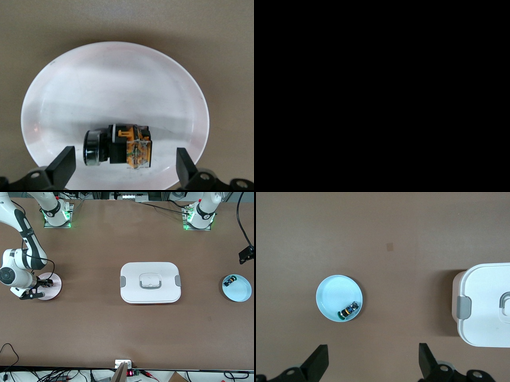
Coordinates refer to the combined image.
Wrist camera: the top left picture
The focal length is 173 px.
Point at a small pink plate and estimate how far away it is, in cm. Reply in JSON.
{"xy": [115, 83], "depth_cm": 17.2}
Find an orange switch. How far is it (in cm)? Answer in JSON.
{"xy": [120, 145], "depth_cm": 16.4}
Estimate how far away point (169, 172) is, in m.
0.204
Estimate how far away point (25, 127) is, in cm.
16.7
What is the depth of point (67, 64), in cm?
15.7
